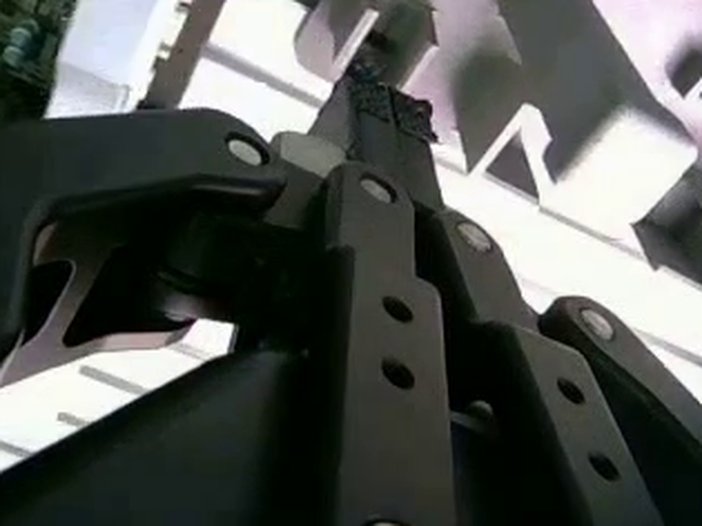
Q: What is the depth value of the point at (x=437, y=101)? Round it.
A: 15in
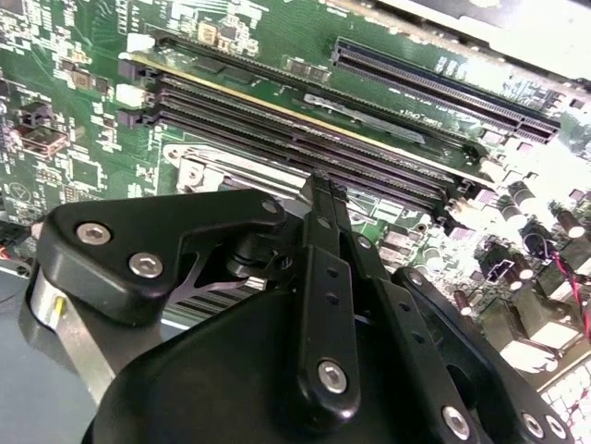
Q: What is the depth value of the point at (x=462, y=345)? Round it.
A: 4in
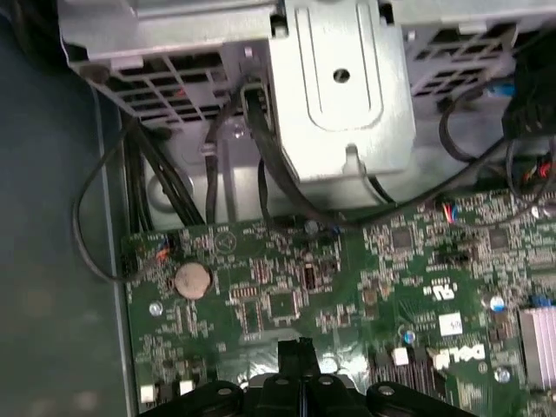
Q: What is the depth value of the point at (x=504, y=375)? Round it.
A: 8in
